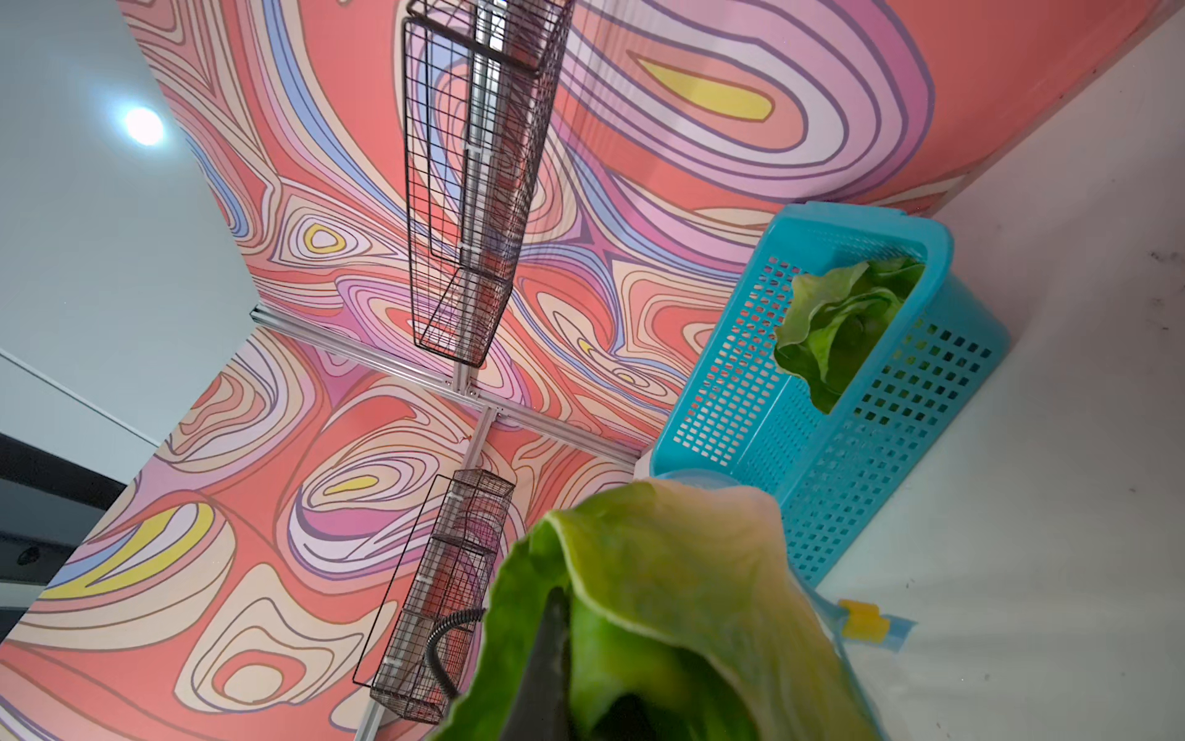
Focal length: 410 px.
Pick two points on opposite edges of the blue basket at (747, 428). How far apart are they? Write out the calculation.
Real span ≈ 24.6 cm
Edge pixels: (729, 301), (931, 444)
Apparent span = √((931 − 729)² + (444 − 301)²) = 247 px
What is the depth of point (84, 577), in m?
0.675
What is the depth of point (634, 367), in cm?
78.4
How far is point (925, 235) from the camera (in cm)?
25.7
